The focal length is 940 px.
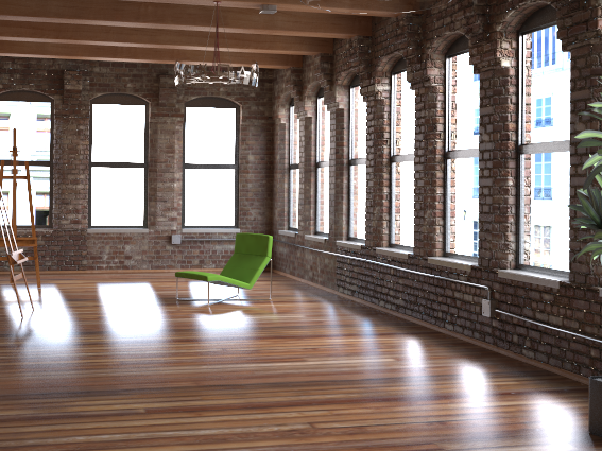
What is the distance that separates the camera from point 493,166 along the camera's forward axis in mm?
8029

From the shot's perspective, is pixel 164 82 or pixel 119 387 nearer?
pixel 119 387

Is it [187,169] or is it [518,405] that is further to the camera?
[187,169]

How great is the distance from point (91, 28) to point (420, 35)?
426 cm

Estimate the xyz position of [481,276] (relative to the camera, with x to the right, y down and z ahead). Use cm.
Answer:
(157, 44, 826)

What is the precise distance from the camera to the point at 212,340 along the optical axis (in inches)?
330

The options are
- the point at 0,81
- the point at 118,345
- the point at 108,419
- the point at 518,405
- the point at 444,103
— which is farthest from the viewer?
the point at 0,81

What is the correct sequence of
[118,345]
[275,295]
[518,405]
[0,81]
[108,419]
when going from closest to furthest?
[108,419], [518,405], [118,345], [275,295], [0,81]

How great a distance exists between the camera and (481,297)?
8251 millimetres

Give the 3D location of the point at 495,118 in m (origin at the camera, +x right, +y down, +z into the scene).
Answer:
(1.66, -0.92, 8.00)

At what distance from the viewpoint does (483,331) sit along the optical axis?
8222 mm

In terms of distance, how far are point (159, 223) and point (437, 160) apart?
6.77 m

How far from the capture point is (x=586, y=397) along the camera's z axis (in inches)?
246

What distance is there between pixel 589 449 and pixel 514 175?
132 inches

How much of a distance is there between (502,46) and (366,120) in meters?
3.37

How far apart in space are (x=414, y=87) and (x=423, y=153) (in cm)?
73

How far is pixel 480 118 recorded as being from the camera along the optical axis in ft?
27.0

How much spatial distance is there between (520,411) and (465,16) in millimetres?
3687

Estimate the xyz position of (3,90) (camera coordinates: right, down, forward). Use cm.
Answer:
(-454, -206, 1424)

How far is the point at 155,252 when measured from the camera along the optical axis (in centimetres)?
1502

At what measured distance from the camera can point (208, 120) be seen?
15.4m

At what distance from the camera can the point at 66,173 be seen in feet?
47.8

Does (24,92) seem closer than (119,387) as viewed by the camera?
No
